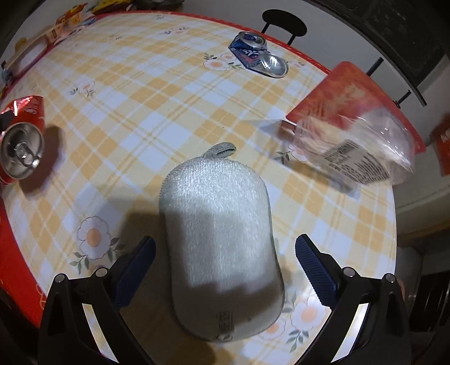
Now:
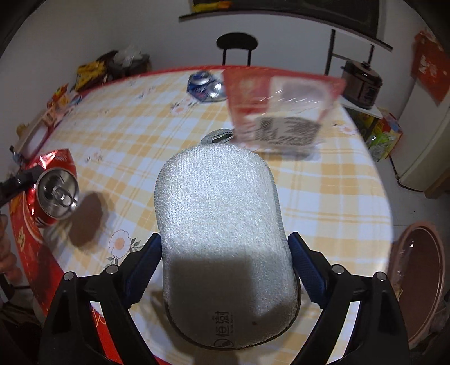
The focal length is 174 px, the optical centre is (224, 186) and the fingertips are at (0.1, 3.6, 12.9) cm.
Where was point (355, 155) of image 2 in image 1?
[388, 209]
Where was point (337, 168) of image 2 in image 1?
[371, 217]
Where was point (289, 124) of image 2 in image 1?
[364, 160]
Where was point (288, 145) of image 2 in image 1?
[342, 174]
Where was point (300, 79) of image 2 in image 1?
[398, 121]
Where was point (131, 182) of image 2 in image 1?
[125, 144]
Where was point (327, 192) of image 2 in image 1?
[358, 240]
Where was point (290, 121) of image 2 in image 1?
[367, 158]
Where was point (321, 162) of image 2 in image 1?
[359, 203]
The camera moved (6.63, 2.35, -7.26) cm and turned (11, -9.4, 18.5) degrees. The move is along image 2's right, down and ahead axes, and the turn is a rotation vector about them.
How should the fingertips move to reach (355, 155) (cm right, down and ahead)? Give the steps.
Match in image 1: (388, 209)
Lens distortion: too large to triangulate
Depth by eye: about 18.8 cm
Right of the camera: about 18.5 cm
Down from the camera: about -4.4 cm
From the fingertips = (right, down, depth) - fingertips = (18.5, -4.4, 18.8) - (0.1, 3.6, 12.9) = (18.4, -8.0, 5.9) cm
Would the fingertips close on that exact spot? no
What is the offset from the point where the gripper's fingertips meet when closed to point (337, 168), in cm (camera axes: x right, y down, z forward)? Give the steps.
Match in image 1: (371, 217)
Lens distortion: too large to triangulate
Depth by eye: about 19.2 cm
Right of the camera: about 14.9 cm
Down from the camera: about -2.4 cm
From the fingertips = (right, down, depth) - fingertips = (14.9, -2.4, 19.2) - (0.1, 3.6, 12.9) = (14.8, -6.0, 6.3) cm
Would the fingertips close on that exact spot? no
